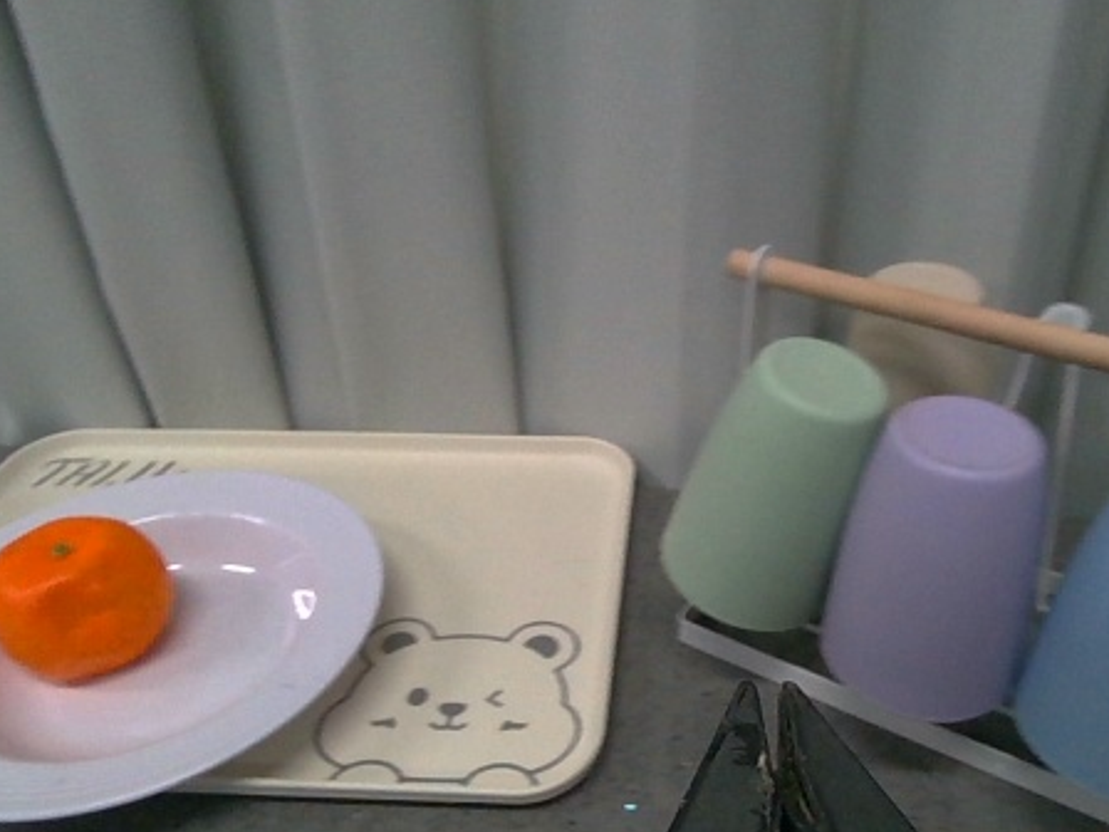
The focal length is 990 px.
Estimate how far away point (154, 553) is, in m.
0.466
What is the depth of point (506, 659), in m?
0.472
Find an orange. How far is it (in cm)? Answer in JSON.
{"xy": [75, 593], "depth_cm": 43.0}
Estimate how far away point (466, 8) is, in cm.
46.9
